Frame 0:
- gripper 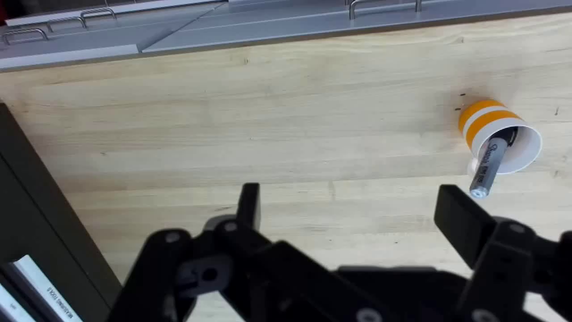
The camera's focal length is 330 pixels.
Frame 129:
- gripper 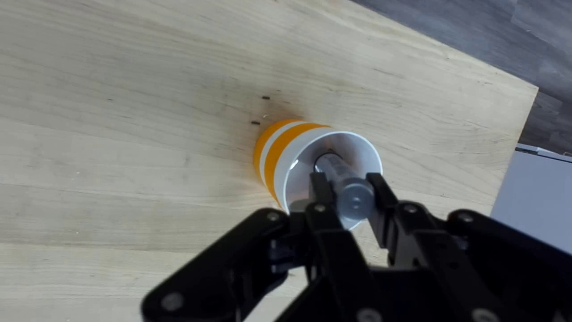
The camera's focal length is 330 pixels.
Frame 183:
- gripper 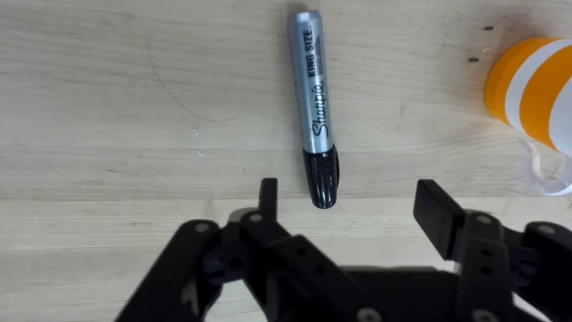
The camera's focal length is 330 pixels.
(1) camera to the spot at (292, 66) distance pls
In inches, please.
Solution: around 8.5 inches
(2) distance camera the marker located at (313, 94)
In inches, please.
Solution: around 8.2 inches
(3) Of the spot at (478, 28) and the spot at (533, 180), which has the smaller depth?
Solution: the spot at (478, 28)
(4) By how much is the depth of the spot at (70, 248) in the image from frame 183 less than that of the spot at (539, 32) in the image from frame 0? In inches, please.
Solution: 6.1 inches
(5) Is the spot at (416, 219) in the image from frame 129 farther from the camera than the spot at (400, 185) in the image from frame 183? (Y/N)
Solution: N
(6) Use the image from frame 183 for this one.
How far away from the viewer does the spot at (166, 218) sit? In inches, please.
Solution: around 9.9 inches
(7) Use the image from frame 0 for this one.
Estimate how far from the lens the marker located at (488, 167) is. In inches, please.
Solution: around 15.7 inches
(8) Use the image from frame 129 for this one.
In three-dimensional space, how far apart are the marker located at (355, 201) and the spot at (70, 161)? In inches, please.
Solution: around 7.7 inches
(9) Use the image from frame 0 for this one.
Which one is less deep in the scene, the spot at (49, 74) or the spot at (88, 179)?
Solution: the spot at (49, 74)
